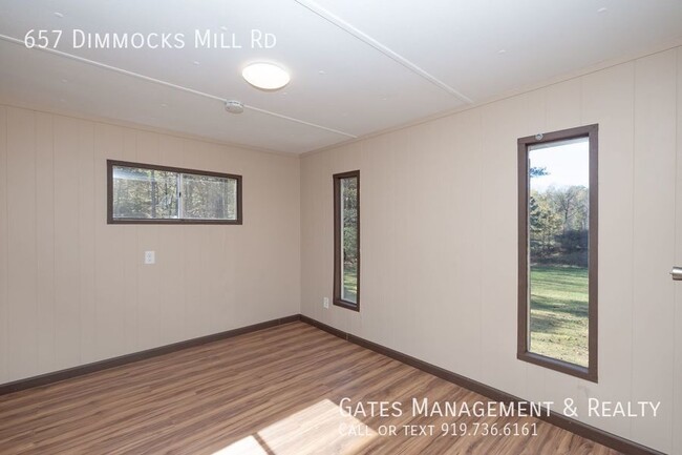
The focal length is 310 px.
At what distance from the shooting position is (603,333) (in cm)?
208

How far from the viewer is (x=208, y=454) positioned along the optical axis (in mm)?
1983

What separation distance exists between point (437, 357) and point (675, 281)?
1.85m

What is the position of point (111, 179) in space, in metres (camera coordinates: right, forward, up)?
(-2.36, 3.18, 0.50)

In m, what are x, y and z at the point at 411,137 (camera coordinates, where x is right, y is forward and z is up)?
(0.75, 3.25, 0.95)

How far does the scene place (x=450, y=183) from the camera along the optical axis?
2.91m

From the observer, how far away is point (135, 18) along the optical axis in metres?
1.62

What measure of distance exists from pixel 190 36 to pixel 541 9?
1881 millimetres

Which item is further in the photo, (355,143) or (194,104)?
(355,143)

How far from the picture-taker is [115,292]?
126 inches

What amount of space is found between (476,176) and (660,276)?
1.36 metres

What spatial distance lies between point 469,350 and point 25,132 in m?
4.40

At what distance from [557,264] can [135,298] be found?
13.2 feet

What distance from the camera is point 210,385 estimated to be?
285 cm

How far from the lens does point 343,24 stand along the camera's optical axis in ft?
5.46

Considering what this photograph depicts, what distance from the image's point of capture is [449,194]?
2.92m

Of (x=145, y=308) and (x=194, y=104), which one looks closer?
(x=194, y=104)

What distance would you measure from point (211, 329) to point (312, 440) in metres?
2.29

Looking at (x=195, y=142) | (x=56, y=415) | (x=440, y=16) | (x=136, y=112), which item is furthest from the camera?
(x=195, y=142)

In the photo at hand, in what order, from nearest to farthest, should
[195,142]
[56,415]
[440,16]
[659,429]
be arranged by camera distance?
1. [440,16]
2. [659,429]
3. [56,415]
4. [195,142]

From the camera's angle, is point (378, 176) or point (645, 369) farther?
point (378, 176)

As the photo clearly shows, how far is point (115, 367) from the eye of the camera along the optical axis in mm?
3197

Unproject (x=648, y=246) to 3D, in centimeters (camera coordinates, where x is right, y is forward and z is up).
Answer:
(191, 191, -12)
